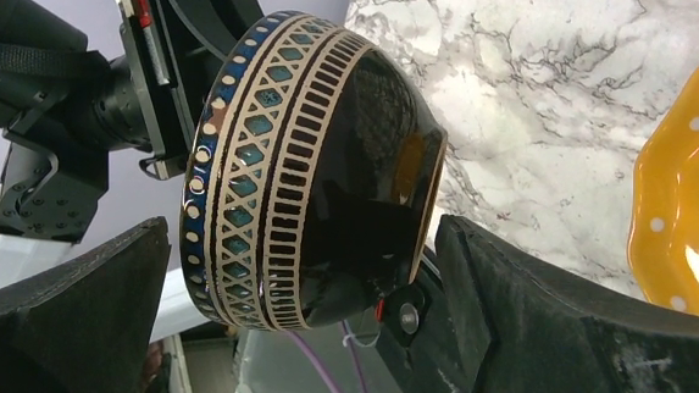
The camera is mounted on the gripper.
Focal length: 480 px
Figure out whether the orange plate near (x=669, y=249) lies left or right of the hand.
The answer is right.
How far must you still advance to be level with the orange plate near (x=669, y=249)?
3.8 cm in the pointing direction.
